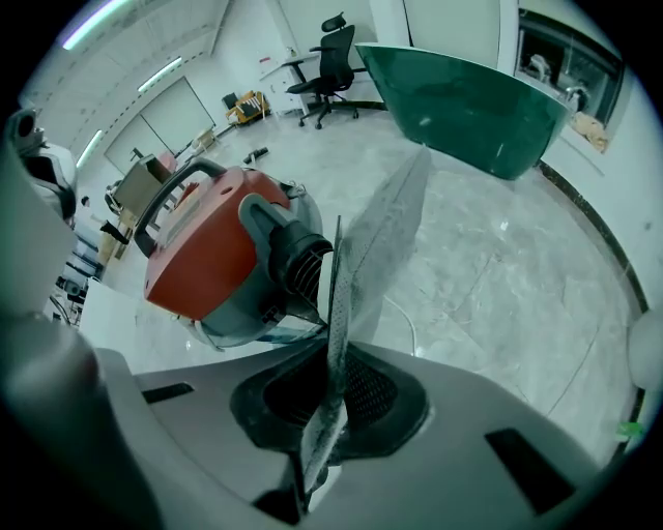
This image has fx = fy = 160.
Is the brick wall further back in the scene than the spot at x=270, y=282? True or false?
can't see any brick wall
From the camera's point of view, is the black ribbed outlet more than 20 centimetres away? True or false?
false
